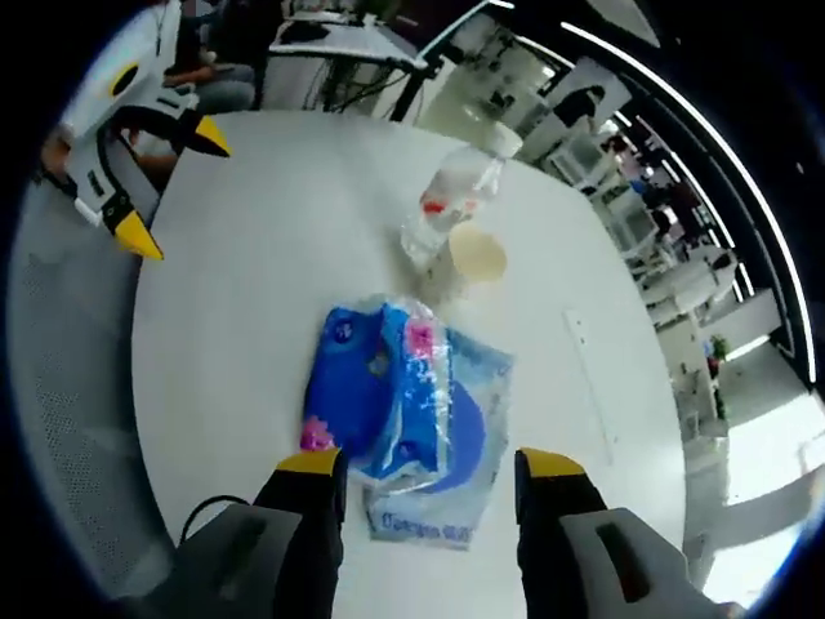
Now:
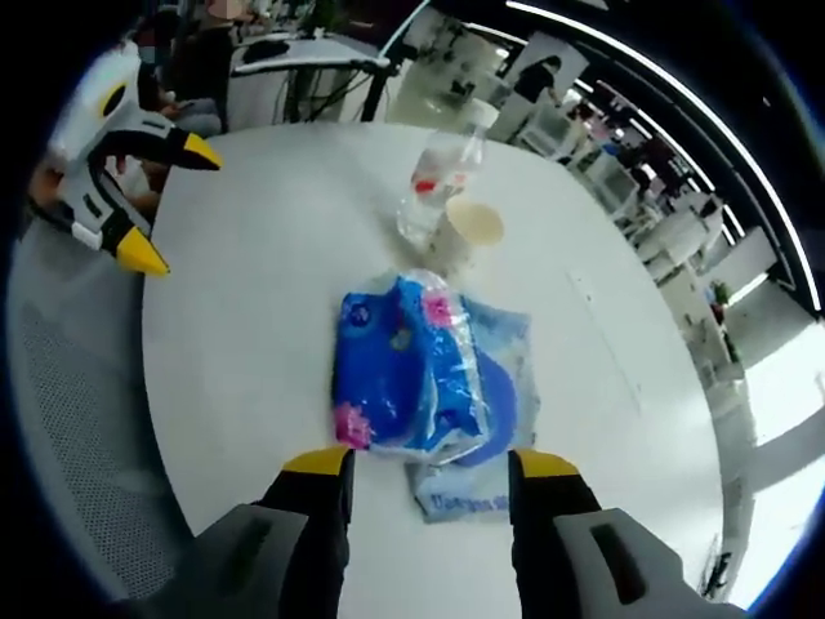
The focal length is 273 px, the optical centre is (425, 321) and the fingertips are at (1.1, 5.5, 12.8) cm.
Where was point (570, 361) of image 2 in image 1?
[549, 404]
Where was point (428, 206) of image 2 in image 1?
[433, 229]
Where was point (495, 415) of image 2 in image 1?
[456, 452]
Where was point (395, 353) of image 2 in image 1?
[371, 377]
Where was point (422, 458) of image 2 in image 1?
[375, 485]
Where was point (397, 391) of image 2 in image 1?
[365, 415]
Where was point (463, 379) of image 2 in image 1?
[432, 413]
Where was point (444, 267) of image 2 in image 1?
[438, 295]
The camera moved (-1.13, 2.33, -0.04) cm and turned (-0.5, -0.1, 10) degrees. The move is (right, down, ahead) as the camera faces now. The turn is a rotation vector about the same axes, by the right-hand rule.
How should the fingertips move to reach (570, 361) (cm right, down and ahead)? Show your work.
In image 1: (549, 404)
Lens distortion: too large to triangulate
Depth ~ 32.4 cm
Right of the camera ~ 19.2 cm
Down from the camera ~ 5.4 cm
Offset = (right, down, depth) - fingertips = (19.2, 5.4, 32.4) - (1.1, 5.5, 12.8) = (18.1, -0.1, 19.6) cm
Is that point where the fingertips would close? no
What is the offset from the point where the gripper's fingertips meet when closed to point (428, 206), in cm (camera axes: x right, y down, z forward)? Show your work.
In image 1: (433, 229)
Lens distortion: too large to triangulate
Depth ~ 26.6 cm
Right of the camera ~ 0.3 cm
Down from the camera ~ -11.8 cm
Offset = (right, down, depth) - fingertips = (0.3, -11.8, 26.6) - (1.1, 5.5, 12.8) = (-0.8, -17.3, 13.8) cm
Is that point where the fingertips would close? no
